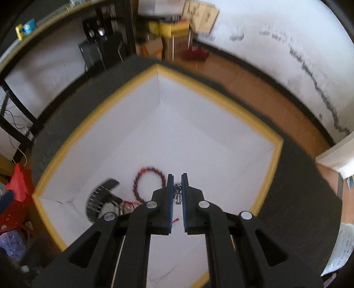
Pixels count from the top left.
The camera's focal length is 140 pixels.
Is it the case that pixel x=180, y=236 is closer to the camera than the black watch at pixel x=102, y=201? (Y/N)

N.

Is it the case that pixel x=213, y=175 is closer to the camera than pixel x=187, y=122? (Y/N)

Y.

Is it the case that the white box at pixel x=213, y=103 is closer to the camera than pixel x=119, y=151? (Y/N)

Y.

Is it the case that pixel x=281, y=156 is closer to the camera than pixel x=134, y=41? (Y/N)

Y.

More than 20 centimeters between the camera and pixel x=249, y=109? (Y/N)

Y.

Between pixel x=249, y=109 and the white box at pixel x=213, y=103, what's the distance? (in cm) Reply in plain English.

19.2 centimeters

